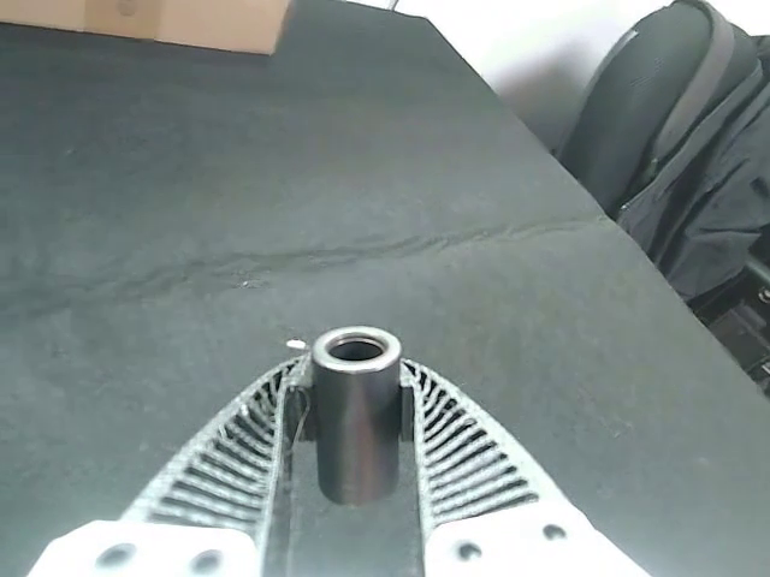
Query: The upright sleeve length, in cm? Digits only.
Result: 4.1
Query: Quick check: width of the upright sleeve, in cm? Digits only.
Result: 2.1
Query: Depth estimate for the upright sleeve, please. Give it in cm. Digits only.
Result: 11.8
